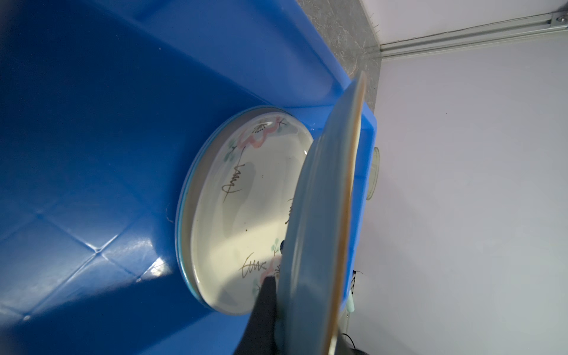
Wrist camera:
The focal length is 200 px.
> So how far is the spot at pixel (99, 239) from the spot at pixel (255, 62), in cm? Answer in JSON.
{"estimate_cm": 14.7}
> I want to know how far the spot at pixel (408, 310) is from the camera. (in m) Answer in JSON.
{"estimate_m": 0.653}
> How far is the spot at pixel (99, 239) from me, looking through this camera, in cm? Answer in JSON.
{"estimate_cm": 12.4}
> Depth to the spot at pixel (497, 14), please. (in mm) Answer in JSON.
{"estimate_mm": 465}
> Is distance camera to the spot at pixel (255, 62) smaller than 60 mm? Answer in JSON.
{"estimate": false}
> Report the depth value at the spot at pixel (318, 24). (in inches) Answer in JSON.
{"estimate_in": 11.7}
